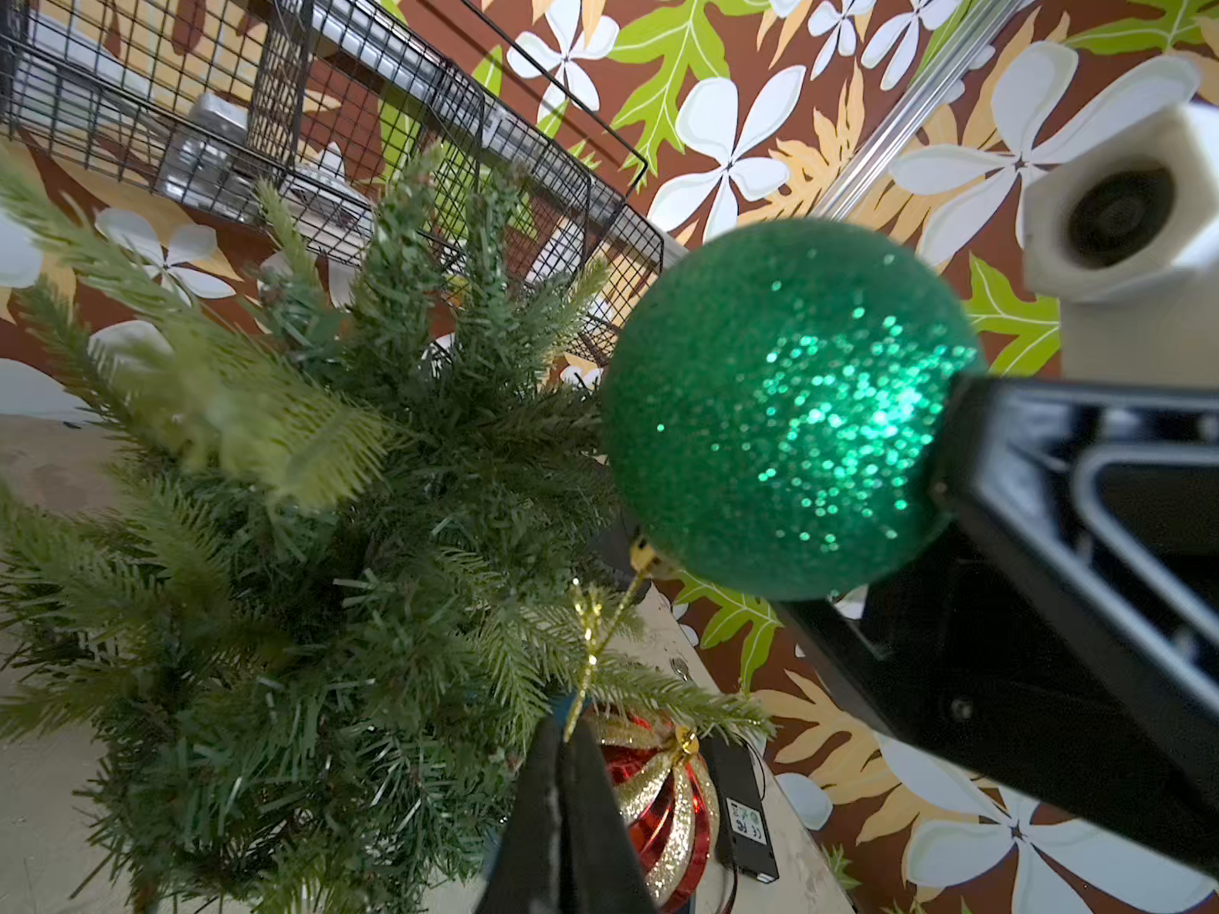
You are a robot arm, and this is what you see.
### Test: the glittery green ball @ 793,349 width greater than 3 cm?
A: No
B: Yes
B

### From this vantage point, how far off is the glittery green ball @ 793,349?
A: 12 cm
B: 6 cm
B

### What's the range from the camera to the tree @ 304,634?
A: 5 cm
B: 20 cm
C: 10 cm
B

